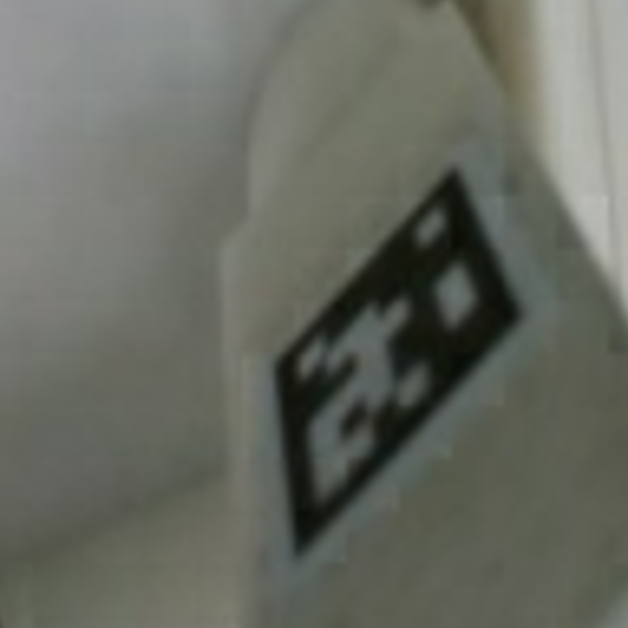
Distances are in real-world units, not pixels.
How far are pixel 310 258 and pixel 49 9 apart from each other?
4.8 centimetres

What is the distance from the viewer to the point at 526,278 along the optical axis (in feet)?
0.270

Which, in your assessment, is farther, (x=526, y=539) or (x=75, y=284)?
(x=75, y=284)

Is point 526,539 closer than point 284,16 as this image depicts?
Yes

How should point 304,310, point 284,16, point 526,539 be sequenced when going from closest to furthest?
point 526,539 < point 304,310 < point 284,16

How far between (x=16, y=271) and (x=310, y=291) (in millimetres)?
55

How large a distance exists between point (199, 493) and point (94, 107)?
3.2 centimetres

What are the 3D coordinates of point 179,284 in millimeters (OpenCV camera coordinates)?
(-18, -2, 143)

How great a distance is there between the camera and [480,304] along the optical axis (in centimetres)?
8.4

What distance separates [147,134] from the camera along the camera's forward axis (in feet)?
0.456

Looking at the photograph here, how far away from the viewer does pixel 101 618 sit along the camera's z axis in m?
0.131

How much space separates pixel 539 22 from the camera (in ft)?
0.377

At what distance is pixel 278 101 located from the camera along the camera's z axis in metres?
0.134

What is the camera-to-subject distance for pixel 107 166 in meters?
0.139

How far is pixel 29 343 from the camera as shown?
14.3 centimetres

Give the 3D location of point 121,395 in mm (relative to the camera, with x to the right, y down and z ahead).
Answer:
(-27, 6, 146)

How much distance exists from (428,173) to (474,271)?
0.015m

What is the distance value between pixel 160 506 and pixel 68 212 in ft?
0.084

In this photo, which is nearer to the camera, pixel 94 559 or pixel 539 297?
pixel 539 297

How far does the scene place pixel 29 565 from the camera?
0.144 metres

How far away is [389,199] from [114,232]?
0.052 m

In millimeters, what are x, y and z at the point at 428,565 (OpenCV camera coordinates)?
(8, 10, 71)

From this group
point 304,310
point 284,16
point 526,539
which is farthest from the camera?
point 284,16
